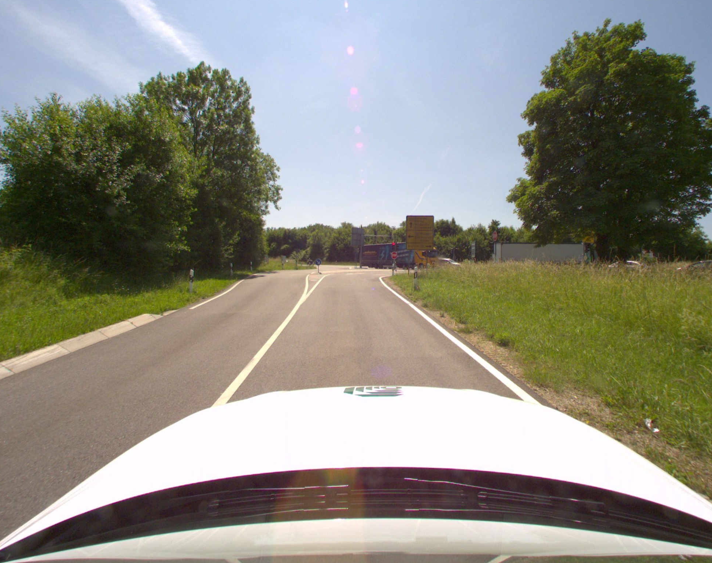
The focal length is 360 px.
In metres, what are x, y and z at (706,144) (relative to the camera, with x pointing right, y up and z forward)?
(19.13, 7.37, 18.19)

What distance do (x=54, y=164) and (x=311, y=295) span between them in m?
10.1

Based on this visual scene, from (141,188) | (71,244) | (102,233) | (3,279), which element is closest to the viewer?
(3,279)

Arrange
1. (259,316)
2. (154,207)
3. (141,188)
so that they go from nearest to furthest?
(259,316), (141,188), (154,207)

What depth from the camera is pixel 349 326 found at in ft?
24.5

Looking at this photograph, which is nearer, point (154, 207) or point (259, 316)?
point (259, 316)

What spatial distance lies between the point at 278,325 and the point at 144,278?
1297 centimetres

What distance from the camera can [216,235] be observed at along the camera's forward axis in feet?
98.1

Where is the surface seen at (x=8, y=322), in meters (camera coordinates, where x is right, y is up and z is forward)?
(-7.71, -0.86, 8.27)

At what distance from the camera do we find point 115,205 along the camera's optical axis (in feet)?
44.9

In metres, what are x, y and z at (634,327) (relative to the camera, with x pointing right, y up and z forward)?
(5.26, -0.85, 6.63)

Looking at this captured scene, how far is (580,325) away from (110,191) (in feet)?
51.6

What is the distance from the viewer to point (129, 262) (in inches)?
642

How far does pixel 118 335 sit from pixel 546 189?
19.7m

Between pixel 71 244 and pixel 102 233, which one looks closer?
pixel 71 244

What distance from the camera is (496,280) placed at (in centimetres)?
1342

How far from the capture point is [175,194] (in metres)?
17.8

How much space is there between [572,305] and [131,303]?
474 inches

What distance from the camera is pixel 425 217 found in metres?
25.5

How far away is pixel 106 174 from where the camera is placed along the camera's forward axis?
15.9m

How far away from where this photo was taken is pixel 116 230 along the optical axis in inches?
580

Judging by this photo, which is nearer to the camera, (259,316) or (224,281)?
(259,316)

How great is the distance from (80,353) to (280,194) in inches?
1379
